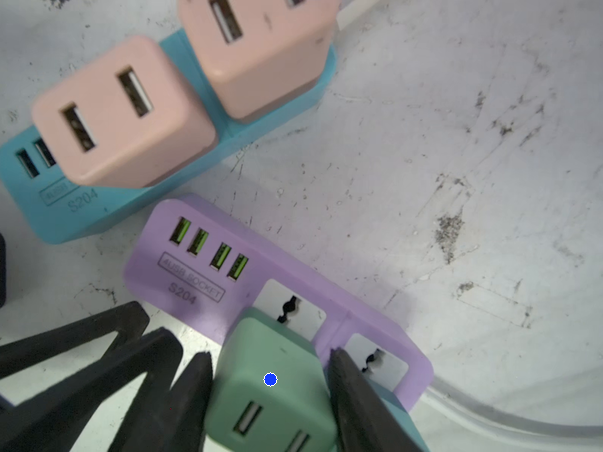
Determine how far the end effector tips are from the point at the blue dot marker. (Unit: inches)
The gap between the jaw tips and the point at the blue dot marker is about 0.5 in.
